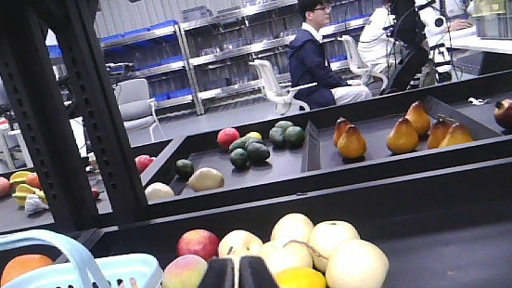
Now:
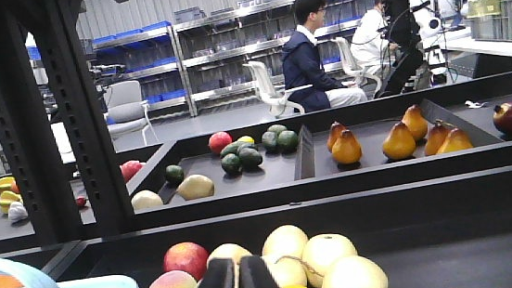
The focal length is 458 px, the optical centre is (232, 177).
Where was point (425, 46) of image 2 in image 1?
[430, 45]
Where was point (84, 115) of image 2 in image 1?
[102, 109]
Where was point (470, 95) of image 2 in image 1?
[473, 92]
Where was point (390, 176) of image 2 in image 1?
[393, 168]
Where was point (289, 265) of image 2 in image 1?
[296, 249]
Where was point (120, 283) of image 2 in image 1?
[141, 261]
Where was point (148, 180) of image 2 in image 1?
[159, 174]
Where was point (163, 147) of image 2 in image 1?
[173, 142]
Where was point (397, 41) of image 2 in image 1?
[403, 39]
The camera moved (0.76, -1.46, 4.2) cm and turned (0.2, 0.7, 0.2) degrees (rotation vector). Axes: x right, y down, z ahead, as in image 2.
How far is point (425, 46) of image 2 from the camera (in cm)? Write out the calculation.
In image 1: (430, 45)
Lens distortion: small
Corrected for the turn = (430, 45) rotated by (-0.2, -0.7, -0.2) degrees = (423, 47)
Disparity in x = 423 - 425 = -2 px, too small to triangulate
Depth by eye: about 224.2 cm
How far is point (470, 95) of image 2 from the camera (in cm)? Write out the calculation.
In image 1: (473, 92)
Lens distortion: small
Corrected for the turn = (473, 92) rotated by (-0.2, -0.7, -0.2) degrees = (465, 93)
Disparity in x = 465 - 470 = -5 px, too small to triangulate
Depth by eye: about 148.8 cm
